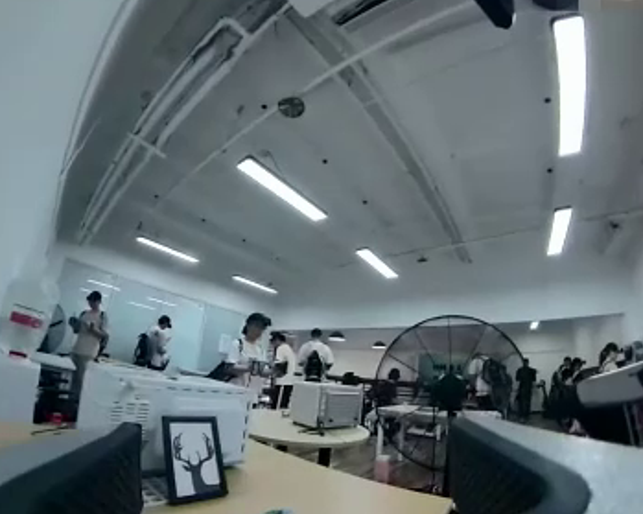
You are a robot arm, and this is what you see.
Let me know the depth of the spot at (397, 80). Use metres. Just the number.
2.35
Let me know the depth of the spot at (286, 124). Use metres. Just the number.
3.12
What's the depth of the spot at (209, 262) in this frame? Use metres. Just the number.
6.13
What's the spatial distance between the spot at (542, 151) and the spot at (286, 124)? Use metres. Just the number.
2.93
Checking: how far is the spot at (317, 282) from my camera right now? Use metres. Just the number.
6.50
